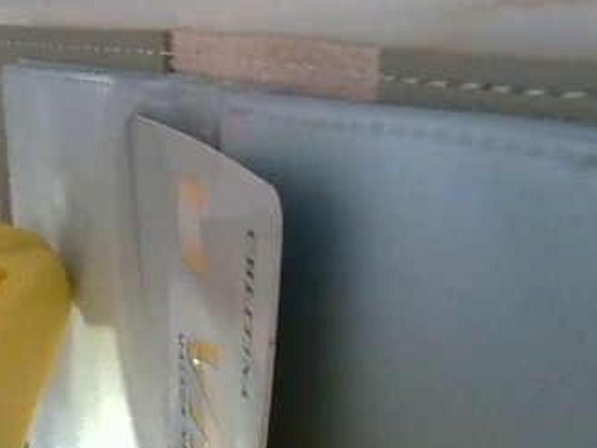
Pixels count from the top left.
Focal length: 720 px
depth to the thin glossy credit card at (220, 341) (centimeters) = 8.9
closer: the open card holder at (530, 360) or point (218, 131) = open card holder at (530, 360)
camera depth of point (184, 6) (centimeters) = 10.2
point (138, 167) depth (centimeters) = 10.8
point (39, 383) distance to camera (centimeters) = 11.9
